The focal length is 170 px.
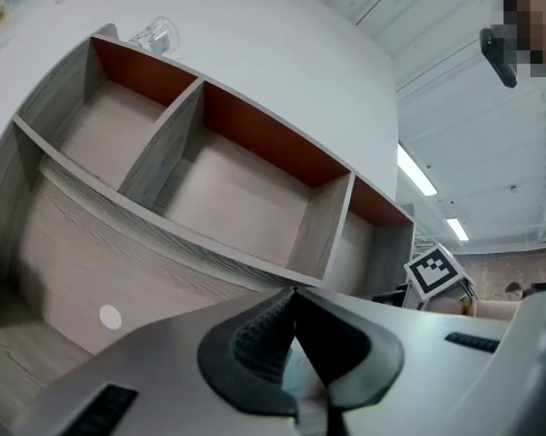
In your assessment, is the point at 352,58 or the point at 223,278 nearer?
the point at 223,278

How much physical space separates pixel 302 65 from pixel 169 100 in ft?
1.899

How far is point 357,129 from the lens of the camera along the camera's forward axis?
529 millimetres

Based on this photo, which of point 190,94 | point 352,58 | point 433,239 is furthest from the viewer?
point 433,239

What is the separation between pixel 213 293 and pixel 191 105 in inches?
12.90

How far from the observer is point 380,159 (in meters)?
0.548

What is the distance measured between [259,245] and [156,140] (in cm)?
25.7

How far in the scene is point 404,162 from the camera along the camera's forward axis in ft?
4.692

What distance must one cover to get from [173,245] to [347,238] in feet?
1.315

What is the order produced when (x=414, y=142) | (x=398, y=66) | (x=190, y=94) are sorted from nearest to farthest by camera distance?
1. (x=190, y=94)
2. (x=398, y=66)
3. (x=414, y=142)

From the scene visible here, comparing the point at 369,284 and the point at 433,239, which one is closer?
the point at 369,284

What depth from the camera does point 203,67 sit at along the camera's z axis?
47.4 cm

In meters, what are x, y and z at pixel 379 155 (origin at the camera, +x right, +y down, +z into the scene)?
(0.409, -0.239, 0.548)

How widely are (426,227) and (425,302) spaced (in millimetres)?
4535

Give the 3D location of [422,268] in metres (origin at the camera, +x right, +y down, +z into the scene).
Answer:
(0.201, 0.074, 0.176)

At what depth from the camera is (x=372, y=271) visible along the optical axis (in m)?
0.413

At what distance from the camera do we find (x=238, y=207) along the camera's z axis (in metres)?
0.345

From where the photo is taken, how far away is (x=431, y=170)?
1736mm

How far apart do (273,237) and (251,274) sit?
3.53 inches

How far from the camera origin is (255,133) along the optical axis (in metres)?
0.296

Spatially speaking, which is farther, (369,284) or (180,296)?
(369,284)

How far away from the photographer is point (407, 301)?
6.68 inches

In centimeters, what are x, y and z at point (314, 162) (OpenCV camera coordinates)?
(8.0, -10.7, 30.8)
